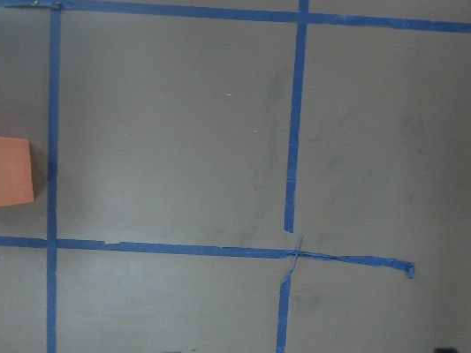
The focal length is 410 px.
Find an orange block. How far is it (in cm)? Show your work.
Position in the image: (11, 163)
Opposite edges: (12, 138), (12, 204)
Apparent size = 204 - 138 = 66 px
Actual size: about 6.2 cm
Distance from the camera = focal length * actual size / apparent size = 410 * 6.2 / 66 = 38.5 cm
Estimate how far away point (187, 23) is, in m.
0.40
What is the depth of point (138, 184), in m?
0.42
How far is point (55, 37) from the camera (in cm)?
39.9
